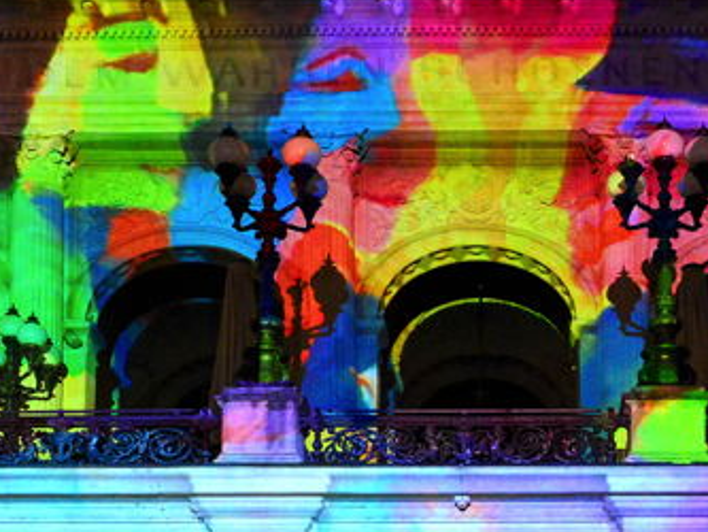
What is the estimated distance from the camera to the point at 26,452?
30.7 metres

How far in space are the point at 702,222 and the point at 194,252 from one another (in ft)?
20.2

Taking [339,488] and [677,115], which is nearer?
[339,488]

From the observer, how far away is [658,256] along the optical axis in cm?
3012

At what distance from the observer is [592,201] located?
3726 centimetres

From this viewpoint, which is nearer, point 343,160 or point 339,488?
point 339,488

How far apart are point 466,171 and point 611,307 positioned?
250 centimetres

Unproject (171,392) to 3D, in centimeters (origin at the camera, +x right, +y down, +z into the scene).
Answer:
(-246, 170, 4180)

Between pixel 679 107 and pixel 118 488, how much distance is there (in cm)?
1017

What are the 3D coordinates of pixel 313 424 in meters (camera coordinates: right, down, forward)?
(-0.40, 1.55, 30.40)

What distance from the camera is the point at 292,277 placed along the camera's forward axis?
36.9 metres

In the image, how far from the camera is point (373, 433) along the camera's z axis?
30374mm

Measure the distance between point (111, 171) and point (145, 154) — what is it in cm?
49

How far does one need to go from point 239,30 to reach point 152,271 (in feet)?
10.5

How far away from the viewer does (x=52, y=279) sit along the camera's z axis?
37.2 meters

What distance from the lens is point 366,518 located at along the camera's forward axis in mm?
30060

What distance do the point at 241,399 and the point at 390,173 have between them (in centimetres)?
808

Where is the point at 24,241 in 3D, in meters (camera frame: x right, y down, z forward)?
(-3.94, -0.29, 37.31)

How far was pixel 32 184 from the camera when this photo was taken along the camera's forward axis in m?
37.4

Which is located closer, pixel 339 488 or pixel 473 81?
pixel 339 488

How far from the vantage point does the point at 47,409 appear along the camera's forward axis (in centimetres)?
3609
